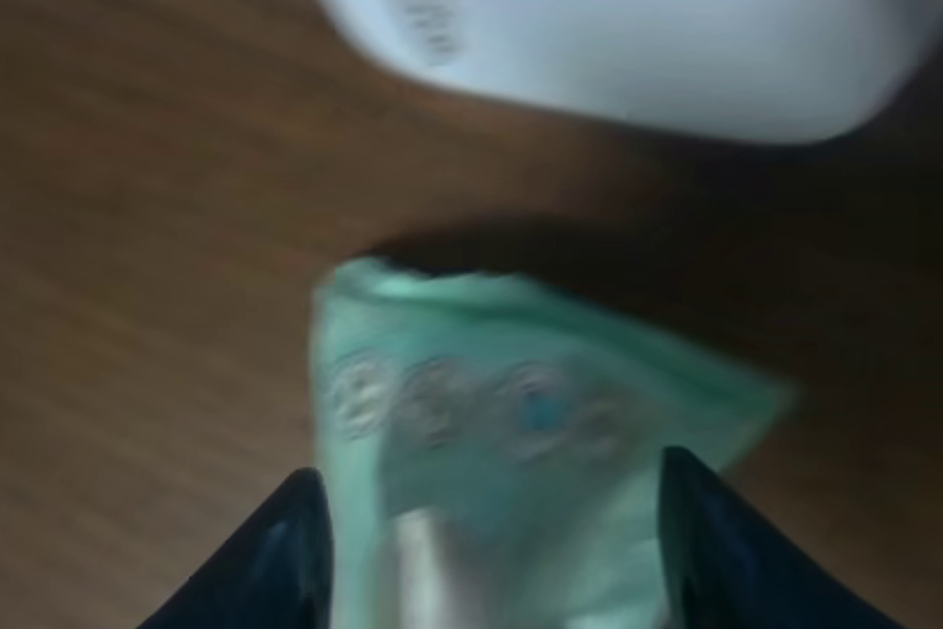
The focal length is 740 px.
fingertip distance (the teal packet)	4.0 cm
